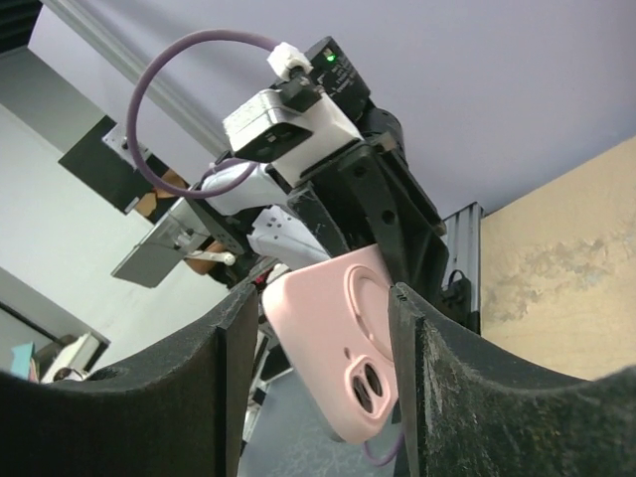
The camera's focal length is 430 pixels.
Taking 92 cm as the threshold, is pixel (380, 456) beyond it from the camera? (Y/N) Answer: N
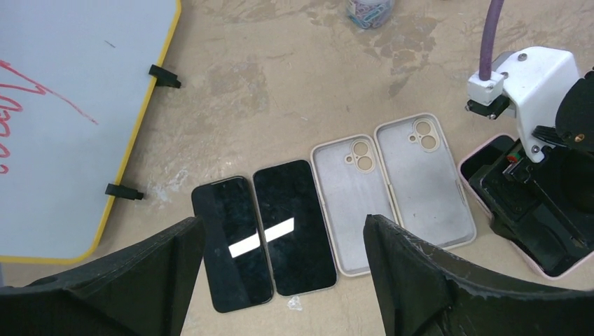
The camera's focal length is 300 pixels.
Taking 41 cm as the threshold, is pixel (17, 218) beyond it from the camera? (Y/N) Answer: N
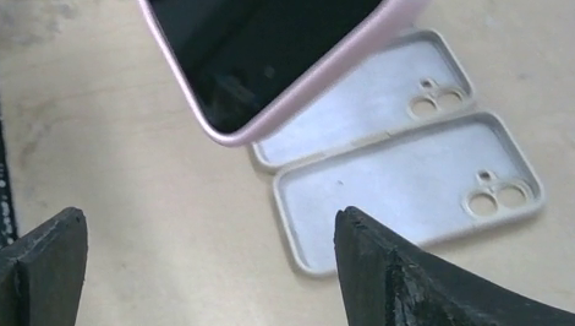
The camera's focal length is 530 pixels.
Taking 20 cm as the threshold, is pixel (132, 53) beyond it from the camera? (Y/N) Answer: Y
